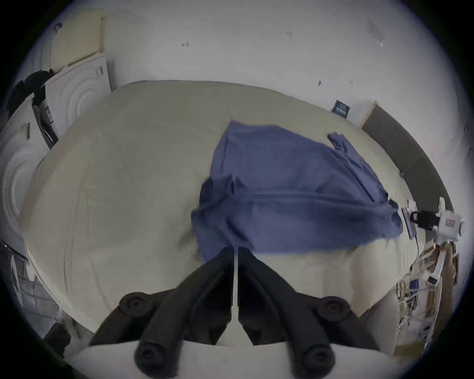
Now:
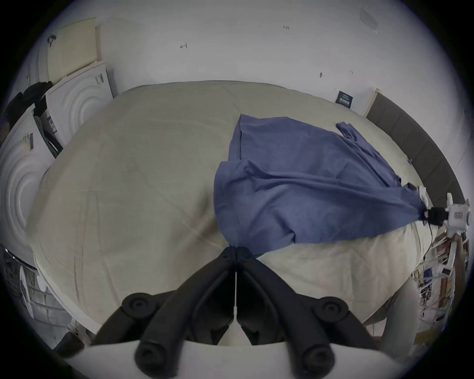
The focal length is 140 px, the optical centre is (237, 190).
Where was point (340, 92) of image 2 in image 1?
[337, 102]
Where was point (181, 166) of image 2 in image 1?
[168, 171]
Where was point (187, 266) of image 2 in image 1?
[167, 267]
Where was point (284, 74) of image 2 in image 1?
[281, 80]
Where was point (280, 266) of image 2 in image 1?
hidden
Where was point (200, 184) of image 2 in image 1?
[184, 190]
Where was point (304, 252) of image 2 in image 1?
[277, 261]
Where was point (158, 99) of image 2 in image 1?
[153, 97]
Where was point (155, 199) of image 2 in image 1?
[142, 202]
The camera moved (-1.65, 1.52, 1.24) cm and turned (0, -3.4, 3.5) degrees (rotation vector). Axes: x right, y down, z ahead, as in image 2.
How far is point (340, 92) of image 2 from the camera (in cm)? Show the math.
Match in image 1: (337, 102)
Lens distortion: too large to triangulate
Depth ≈ 74.2 cm
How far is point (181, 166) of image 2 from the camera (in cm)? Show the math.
Match in image 1: (168, 171)
Lens distortion: too large to triangulate
Depth ≈ 23.9 cm
